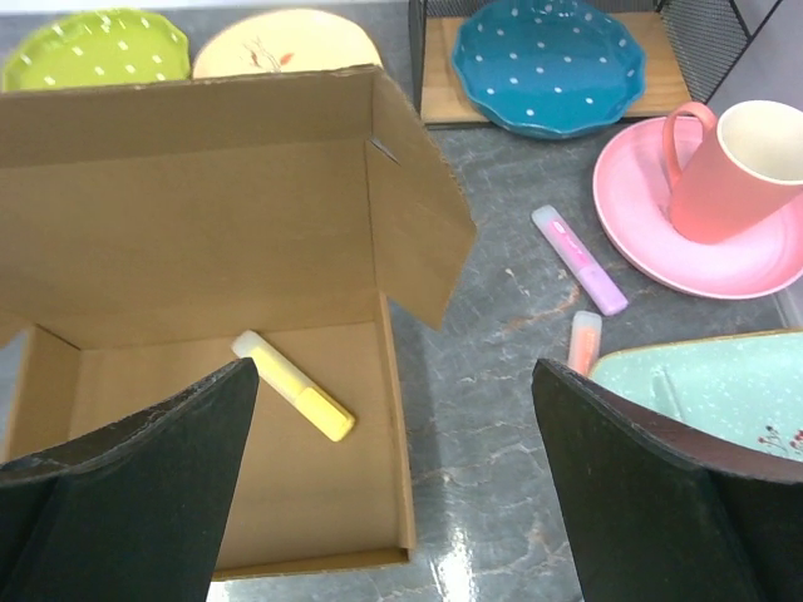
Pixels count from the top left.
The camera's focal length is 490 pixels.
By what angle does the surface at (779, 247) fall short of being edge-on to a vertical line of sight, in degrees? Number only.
67
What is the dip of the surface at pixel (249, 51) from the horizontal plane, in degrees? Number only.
15
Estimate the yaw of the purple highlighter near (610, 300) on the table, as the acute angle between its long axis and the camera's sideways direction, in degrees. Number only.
63
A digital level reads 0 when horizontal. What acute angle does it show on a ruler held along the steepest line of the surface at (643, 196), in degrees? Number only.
3
